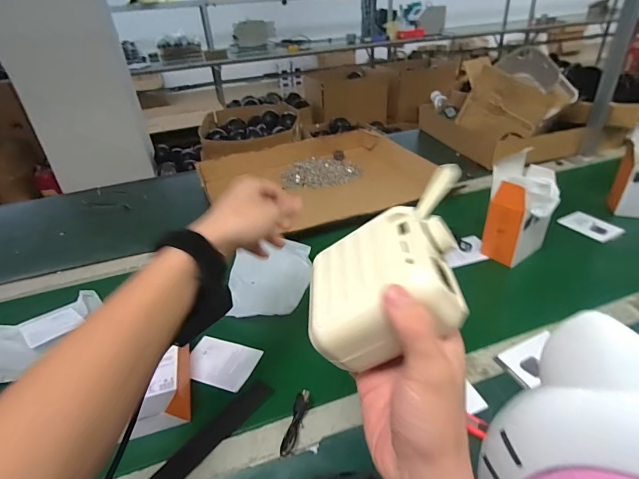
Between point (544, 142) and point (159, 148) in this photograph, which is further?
point (159, 148)

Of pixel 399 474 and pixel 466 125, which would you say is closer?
pixel 399 474

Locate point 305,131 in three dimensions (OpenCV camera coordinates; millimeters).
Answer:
(-90, -677, 2356)

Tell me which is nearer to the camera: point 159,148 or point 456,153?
point 456,153

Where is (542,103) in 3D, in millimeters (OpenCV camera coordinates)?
(540, -329, 906)

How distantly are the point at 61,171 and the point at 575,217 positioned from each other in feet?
7.922

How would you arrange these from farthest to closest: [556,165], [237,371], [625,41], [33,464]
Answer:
1. [556,165]
2. [625,41]
3. [237,371]
4. [33,464]

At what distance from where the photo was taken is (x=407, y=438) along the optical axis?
202 mm

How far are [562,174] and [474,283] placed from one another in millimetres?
555

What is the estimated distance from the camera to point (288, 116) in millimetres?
2119

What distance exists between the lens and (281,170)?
107.6 centimetres

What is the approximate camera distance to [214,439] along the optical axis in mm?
423

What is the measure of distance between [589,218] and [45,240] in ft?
3.855

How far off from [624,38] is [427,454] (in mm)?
1080

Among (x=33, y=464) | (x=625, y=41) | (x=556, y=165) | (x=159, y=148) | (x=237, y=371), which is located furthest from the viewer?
(x=159, y=148)

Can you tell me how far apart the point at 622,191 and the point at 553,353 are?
74.4cm

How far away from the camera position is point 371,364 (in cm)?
23.8

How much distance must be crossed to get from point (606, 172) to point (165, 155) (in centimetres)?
230.4

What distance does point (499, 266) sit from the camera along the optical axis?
671 millimetres

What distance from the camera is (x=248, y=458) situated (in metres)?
0.402

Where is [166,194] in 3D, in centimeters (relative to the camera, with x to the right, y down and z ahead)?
(-41.9, -12.4, 102.4)

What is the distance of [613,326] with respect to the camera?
0.666ft

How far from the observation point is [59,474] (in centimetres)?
20.8
